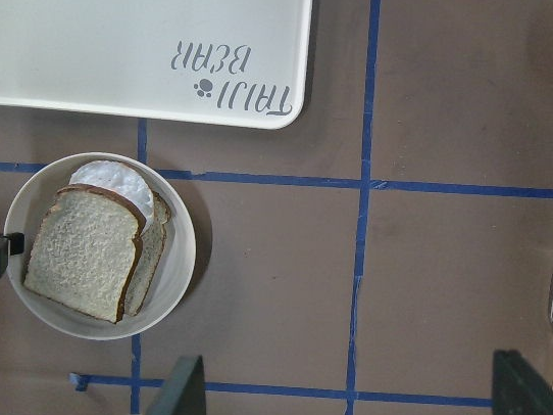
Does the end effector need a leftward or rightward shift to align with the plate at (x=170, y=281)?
Looks like left.
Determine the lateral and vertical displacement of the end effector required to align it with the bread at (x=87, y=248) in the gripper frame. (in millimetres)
Move 243mm left and 30mm down.
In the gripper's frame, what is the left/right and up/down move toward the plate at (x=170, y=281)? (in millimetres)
It's 163mm left and 69mm down.
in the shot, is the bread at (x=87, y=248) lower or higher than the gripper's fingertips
The bread at (x=87, y=248) is higher in the shot.
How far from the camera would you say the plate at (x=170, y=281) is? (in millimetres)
Around 506mm.
